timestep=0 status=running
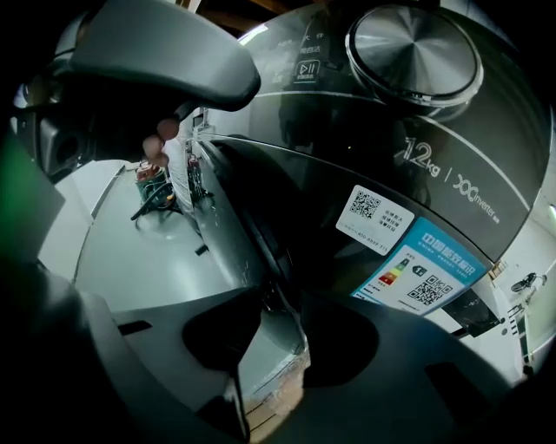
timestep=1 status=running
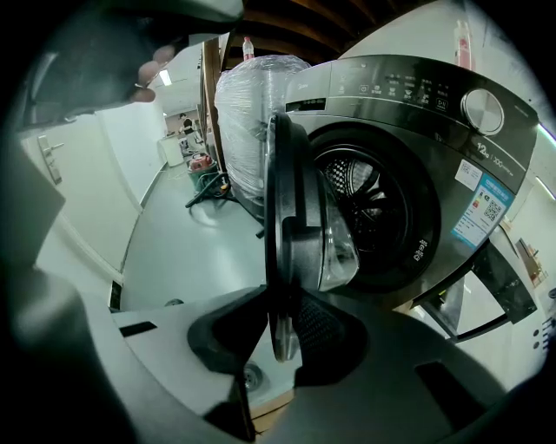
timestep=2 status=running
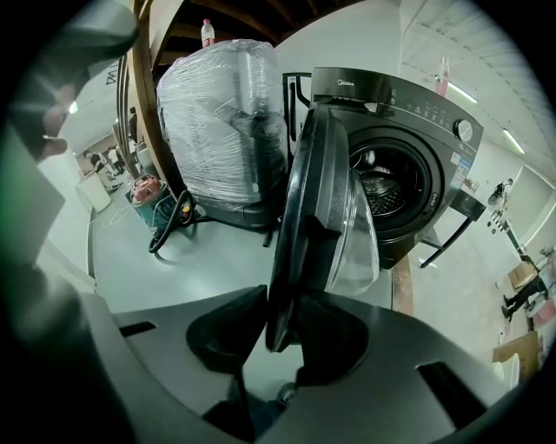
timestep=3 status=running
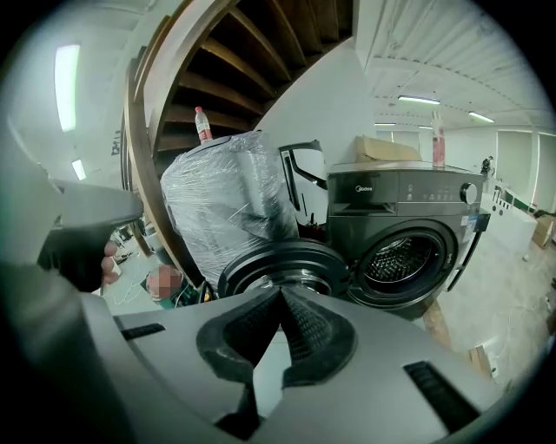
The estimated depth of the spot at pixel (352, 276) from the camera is 18.8 inches.
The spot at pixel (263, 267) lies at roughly 14.4 inches from the camera.
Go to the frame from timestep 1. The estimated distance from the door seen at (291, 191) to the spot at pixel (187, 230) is 49.1 inches.
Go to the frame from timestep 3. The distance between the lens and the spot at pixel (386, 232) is 13.8 inches.
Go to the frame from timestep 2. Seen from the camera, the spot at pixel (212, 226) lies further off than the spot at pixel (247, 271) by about 9.1 inches.
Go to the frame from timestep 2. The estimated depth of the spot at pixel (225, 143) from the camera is 20.9 inches.
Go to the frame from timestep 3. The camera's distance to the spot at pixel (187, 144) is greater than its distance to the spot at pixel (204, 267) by 9.2 inches.
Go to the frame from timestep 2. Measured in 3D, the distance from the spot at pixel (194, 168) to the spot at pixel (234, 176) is 11.4 inches.
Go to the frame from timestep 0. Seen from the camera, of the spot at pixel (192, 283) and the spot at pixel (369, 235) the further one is the spot at pixel (192, 283).
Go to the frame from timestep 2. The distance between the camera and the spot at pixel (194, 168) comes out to 26.6 inches.
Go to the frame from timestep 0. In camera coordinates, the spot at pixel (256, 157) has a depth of 5.0 inches.
